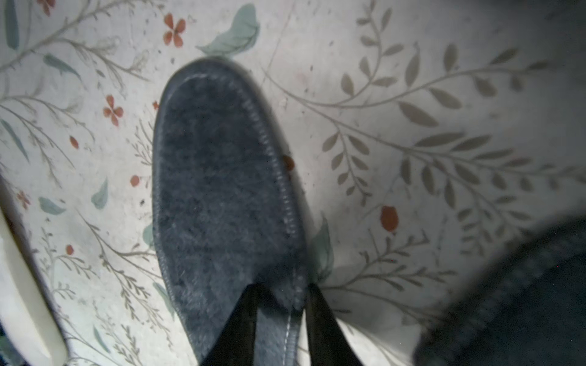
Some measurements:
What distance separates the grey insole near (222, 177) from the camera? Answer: 9 cm
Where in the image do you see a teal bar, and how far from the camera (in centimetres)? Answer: no teal bar in view
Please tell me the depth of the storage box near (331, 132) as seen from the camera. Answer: not in this picture
